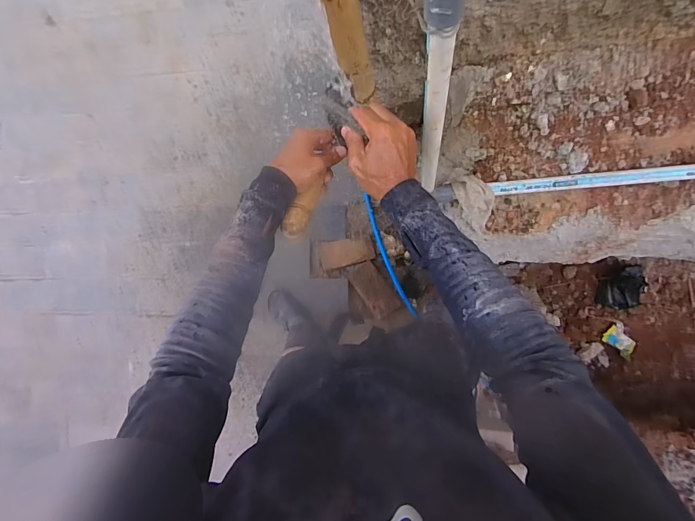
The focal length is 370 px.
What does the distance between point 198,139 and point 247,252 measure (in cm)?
137.1

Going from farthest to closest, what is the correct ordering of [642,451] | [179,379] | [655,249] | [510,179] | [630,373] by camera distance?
[630,373] → [655,249] → [510,179] → [179,379] → [642,451]

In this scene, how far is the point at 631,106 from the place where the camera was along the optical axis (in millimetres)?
654

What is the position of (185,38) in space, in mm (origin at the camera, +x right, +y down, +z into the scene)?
(-716, -987, 1621)

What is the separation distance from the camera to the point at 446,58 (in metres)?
0.347

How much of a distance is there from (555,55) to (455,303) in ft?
1.797

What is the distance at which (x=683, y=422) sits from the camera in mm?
973

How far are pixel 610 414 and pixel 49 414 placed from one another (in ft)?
6.955

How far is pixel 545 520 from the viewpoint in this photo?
0.203 meters

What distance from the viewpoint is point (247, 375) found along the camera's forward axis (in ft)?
4.803

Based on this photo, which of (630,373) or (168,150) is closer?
(630,373)

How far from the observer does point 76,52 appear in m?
1.727

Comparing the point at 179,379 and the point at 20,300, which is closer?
the point at 179,379

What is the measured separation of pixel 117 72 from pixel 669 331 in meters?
2.513

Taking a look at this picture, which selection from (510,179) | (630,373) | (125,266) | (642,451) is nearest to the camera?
(642,451)

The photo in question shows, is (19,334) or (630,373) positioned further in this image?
(19,334)

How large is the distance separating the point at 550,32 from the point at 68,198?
1.924 meters

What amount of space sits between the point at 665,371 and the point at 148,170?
2.158 meters

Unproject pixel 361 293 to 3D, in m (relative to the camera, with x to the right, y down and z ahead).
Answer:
(0.052, 0.124, 1.383)

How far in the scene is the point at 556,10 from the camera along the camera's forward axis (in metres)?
0.537

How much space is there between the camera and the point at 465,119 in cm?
72.1

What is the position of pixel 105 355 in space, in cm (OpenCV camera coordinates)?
(-106.4, 41.8, 160.5)

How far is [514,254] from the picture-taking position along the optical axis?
0.952 m
